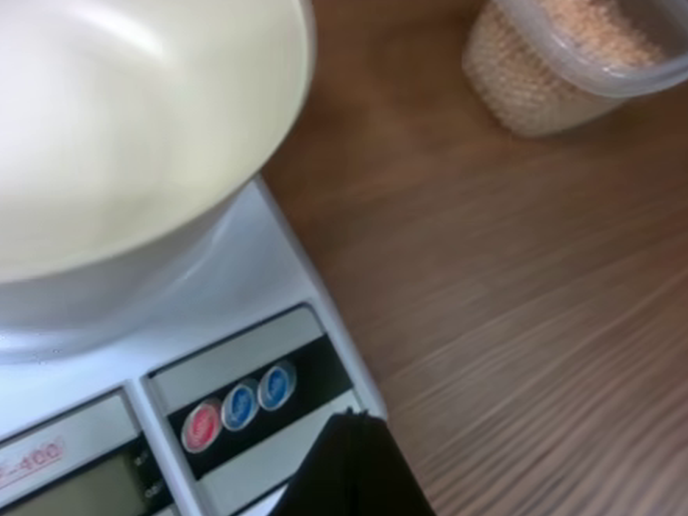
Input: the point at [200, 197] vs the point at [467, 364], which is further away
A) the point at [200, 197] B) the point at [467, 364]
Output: B)
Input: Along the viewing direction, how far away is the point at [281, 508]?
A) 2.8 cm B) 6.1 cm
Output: B)
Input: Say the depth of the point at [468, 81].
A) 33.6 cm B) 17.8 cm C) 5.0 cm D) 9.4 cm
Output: A)
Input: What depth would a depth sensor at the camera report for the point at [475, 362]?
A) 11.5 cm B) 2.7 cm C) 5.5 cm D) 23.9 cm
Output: D)
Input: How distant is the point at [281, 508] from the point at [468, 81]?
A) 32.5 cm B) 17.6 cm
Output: A)
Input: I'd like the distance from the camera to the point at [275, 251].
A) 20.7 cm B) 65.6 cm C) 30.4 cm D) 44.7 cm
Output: A)
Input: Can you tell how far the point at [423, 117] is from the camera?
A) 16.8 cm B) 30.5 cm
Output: B)
